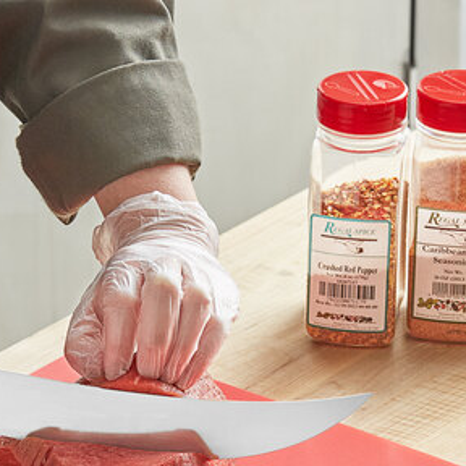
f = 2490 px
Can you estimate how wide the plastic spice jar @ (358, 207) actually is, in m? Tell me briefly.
The real-world width of the plastic spice jar @ (358, 207) is close to 0.06 m.
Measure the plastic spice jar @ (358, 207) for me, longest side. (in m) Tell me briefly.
The real-world length of the plastic spice jar @ (358, 207) comes to approximately 0.18 m.
